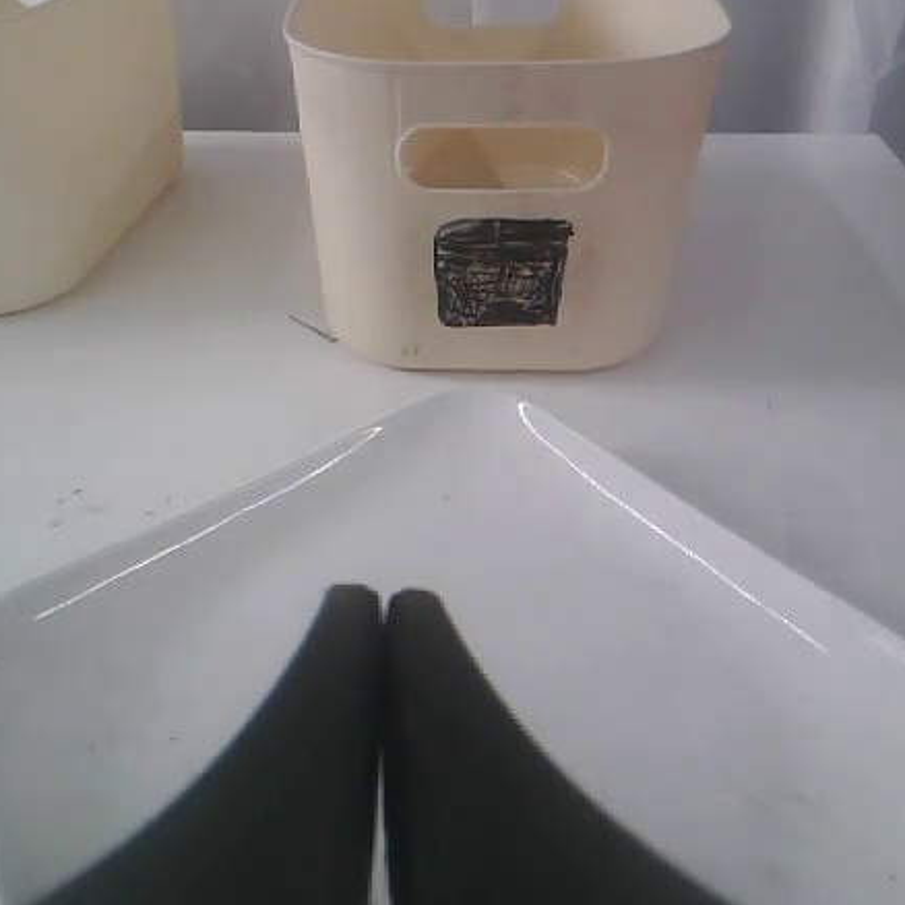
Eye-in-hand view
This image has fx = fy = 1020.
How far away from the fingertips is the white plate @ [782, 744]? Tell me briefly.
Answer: Roughly 226 millimeters.
